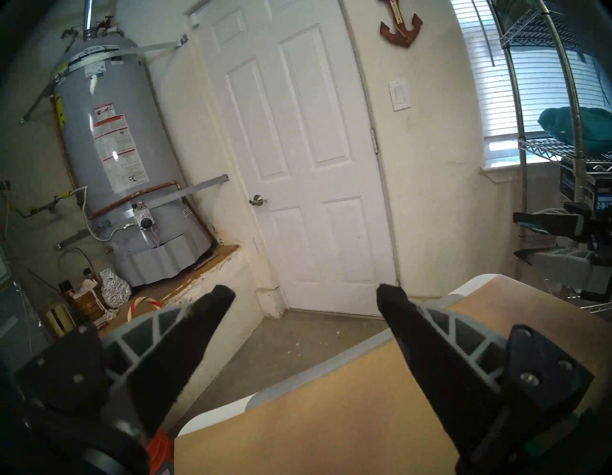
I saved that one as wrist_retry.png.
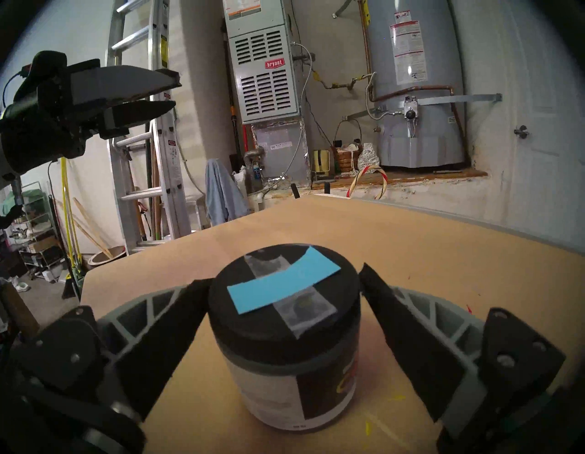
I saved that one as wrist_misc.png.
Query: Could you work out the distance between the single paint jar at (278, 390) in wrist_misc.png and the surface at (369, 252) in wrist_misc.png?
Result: approx. 207 mm
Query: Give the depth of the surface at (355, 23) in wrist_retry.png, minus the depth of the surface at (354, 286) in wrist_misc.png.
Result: 708 mm
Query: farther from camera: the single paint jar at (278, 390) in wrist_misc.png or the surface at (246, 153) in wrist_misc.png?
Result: the surface at (246, 153) in wrist_misc.png
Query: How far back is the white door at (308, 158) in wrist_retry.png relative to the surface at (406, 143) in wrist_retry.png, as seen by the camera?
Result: approx. 256 mm
